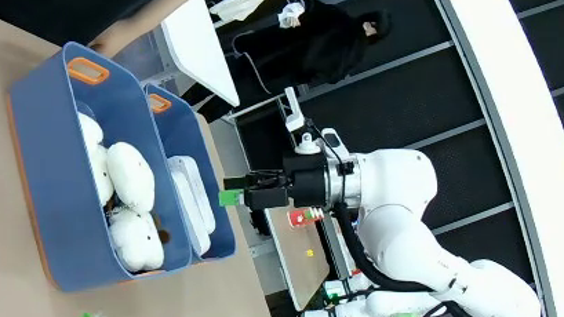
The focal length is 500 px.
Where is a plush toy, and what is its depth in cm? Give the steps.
Position in the image: (134, 234)
Edge pixels: (125, 206), (146, 269)
Size in the image = sqrt((146 - 125)**2 + (269 - 206)**2) = 66 px
Actual size ~ 8.4 cm
Distance from the camera = focal length * actual size / size in the image = 500 * 8.4 / 66 = 63.6 cm
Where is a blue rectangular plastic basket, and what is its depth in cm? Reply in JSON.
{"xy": [42, 91], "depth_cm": 51.8}
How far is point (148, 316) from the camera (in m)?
0.678
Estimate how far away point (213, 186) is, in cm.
86.3
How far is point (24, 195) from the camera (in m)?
0.519
